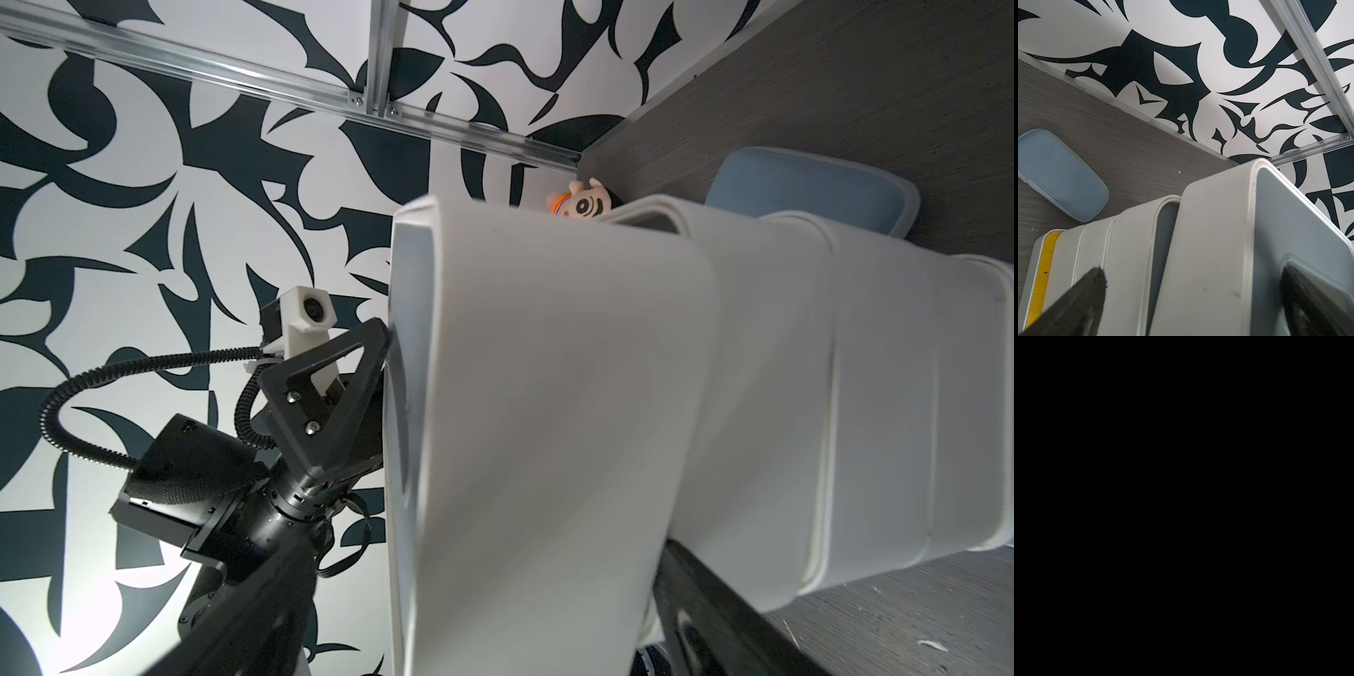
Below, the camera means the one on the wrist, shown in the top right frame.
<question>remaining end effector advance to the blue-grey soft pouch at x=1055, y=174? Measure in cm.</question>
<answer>Roughly 24.5 centimeters.</answer>
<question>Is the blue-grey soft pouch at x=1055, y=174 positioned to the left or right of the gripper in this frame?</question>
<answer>Left.</answer>
